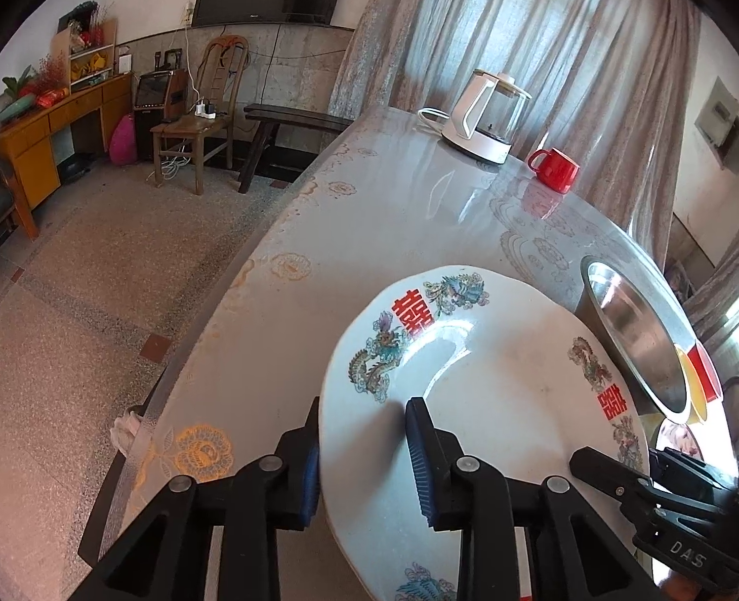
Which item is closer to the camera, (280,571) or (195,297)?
(280,571)

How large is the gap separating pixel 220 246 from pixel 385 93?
122.0 cm

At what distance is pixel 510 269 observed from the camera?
0.262 metres

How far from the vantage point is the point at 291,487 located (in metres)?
0.067

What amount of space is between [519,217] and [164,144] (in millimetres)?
2063

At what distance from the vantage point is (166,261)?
3.835 feet

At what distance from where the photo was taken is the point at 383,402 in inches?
4.52

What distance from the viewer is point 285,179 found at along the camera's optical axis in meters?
1.796

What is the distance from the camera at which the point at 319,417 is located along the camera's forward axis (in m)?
0.093

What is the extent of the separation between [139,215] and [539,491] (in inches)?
75.73

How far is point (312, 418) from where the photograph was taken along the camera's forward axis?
0.097 metres

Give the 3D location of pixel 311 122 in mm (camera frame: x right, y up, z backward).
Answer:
(-310, 982, -1444)

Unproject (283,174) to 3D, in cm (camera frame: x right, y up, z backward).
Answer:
(-54.1, 81.2, -177.5)

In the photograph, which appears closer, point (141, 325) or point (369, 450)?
point (369, 450)

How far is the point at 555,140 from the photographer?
1.369 metres

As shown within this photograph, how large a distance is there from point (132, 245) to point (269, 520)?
1.649 metres

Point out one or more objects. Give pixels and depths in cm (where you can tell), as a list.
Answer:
- white plate (493, 406): 14.8 cm
- steel bowl (636, 337)
- glossy patterned table (380, 218): 25.1 cm
- kettle (488, 114): 43.2 cm
- yellow desk (45, 133)
- red mug (555, 169): 54.1 cm

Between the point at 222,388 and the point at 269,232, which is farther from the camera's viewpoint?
the point at 269,232
